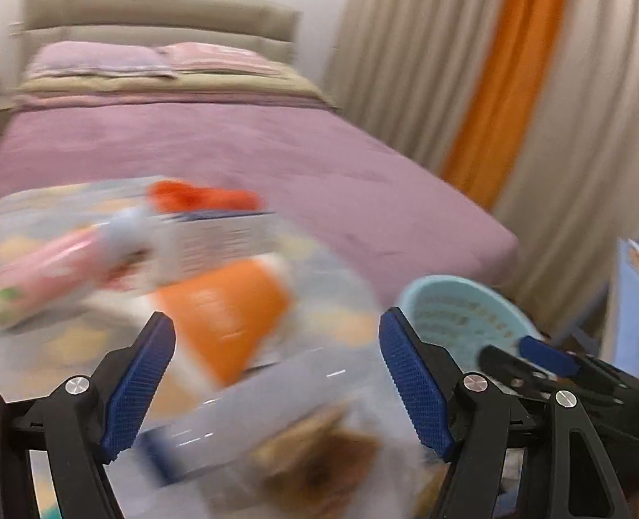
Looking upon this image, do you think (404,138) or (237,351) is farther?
(404,138)

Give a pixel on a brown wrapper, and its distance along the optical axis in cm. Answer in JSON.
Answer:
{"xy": [323, 460], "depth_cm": 22.3}

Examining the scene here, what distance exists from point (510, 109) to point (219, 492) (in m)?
2.039

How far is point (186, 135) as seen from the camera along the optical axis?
1.104 m

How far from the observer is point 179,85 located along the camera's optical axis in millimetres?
1371

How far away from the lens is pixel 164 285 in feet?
0.832

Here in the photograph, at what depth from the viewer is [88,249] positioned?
23.1 cm

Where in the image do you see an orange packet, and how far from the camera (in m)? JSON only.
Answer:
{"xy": [228, 310], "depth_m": 0.247}

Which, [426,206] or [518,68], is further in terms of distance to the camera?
[518,68]

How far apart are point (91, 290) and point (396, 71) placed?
2.396m

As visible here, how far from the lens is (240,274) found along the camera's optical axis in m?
0.263

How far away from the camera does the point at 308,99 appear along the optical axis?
1885 millimetres

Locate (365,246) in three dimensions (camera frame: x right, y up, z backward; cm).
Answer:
(11.7, 3.2, -86.2)

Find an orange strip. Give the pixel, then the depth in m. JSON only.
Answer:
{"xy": [518, 44], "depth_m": 1.401}

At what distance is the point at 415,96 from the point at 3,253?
7.460 ft

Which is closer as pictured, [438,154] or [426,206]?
[426,206]

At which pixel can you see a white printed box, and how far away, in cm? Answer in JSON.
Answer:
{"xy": [223, 244], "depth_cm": 31.0}

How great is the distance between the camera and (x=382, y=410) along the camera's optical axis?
29.8 cm

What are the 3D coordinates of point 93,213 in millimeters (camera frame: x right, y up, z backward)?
(-283, 53, -360)

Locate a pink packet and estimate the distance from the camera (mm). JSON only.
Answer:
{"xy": [50, 272], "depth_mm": 213}

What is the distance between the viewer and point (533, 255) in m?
1.659

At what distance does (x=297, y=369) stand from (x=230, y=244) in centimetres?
14.4
